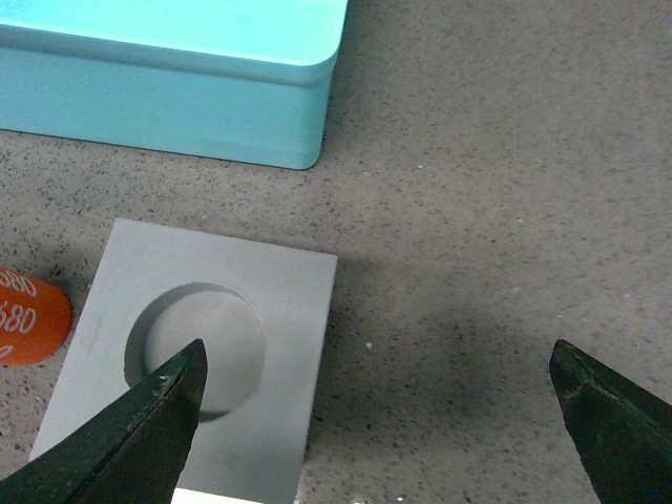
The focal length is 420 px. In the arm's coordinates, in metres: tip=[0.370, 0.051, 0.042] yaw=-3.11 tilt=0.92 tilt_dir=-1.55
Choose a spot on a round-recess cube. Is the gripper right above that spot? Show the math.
Round-recess cube: pixel (233, 347)
Where the gripper would land: (346, 393)
Gap right in the image ≈ -0.046 m
Gap up in the image ≈ 0.010 m
Image right, in the arm's axes = (cos(yaw), sin(yaw)) = (cos(-3.11), sin(-3.11)) = (-1.000, -0.032)
Image up, in the arm's axes = (-sin(yaw), cos(yaw)) = (0.032, -1.000)
Move = gap right × image right + gap up × image up = -0.046 × (-1.000, -0.032) + 0.010 × (0.032, -1.000) = (0.046, -0.009) m
New position = tip + move = (0.370, 0.051) + (0.046, -0.009) = (0.416, 0.042) m
Distance to move = √(0.046² + (-0.009)²) = 0.047 m
Lined up (within 0.02 m)? 0.047 ≥ 0.02, so no
